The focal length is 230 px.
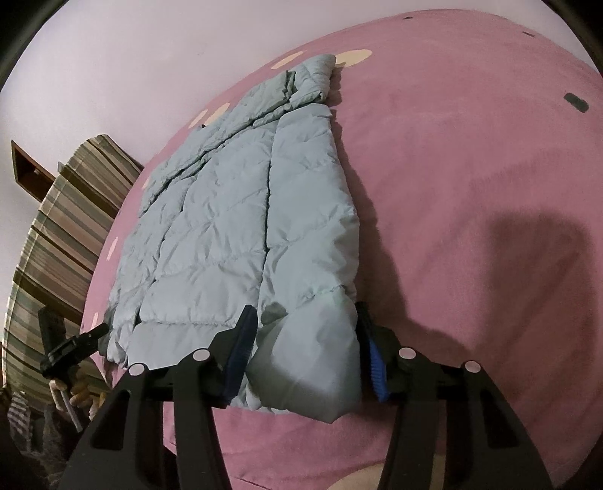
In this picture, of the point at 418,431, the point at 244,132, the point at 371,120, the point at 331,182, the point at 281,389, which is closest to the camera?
the point at 418,431

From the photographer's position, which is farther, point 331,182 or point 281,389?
point 331,182

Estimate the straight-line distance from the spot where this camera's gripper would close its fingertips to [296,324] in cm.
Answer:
3.7

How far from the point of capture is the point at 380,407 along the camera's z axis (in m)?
0.086

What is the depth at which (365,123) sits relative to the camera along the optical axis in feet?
0.617

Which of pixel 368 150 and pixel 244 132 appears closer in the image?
pixel 368 150

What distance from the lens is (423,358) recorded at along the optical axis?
68 millimetres

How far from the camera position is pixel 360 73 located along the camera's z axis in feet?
0.837

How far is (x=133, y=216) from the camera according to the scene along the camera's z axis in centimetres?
57.1

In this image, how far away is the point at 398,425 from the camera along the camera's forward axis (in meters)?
0.044

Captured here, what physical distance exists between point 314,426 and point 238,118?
1.205 ft

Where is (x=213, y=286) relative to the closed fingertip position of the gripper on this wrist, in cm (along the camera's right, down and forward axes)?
(-6.4, -1.4, 2.4)

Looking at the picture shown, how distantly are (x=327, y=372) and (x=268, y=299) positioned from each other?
0.185ft

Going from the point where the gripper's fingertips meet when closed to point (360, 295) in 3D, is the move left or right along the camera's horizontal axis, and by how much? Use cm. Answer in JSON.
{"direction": "right", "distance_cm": 3.0}

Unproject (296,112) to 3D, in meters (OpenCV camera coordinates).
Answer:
(-0.008, -0.166, 0.235)

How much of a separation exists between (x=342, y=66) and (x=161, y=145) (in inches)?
44.02

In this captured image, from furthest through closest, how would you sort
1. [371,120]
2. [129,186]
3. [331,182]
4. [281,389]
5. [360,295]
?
1. [129,186]
2. [371,120]
3. [331,182]
4. [360,295]
5. [281,389]

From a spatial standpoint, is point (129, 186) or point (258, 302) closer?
point (258, 302)

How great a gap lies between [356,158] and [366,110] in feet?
0.257

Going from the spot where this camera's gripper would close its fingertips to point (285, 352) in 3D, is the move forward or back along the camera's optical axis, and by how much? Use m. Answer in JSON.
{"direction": "back", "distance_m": 0.041}

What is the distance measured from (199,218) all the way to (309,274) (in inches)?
6.44

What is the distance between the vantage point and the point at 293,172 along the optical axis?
0.567 ft

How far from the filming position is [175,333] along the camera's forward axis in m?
0.146

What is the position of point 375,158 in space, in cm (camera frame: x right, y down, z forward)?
(5.5, -7.3, 16.0)

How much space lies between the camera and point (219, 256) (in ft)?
0.554

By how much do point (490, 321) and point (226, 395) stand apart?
0.114 metres

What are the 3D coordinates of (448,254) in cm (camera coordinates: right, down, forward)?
(7.6, 0.0, 10.3)
